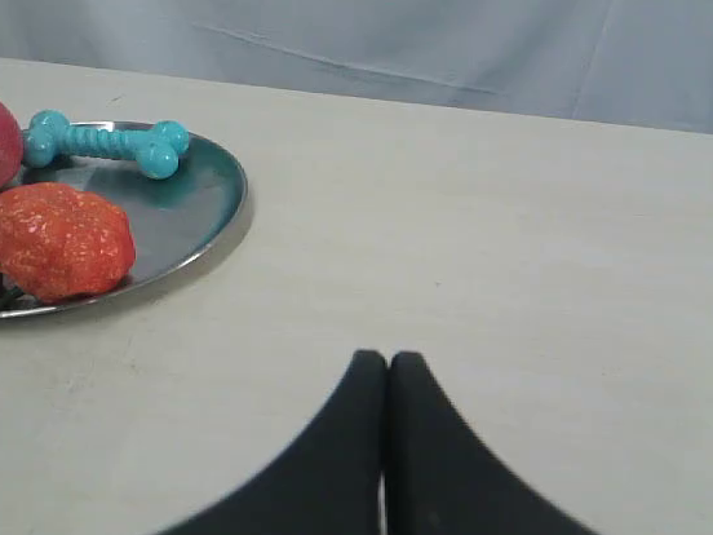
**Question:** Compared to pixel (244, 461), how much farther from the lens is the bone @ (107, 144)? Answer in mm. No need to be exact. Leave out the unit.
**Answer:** 202

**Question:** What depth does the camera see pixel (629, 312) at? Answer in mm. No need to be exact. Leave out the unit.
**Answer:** 401

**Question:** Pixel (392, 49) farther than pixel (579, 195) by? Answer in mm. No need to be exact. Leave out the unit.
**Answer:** 475

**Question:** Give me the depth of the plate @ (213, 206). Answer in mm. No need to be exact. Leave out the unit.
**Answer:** 476

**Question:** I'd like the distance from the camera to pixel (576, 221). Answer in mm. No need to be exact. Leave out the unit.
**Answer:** 485

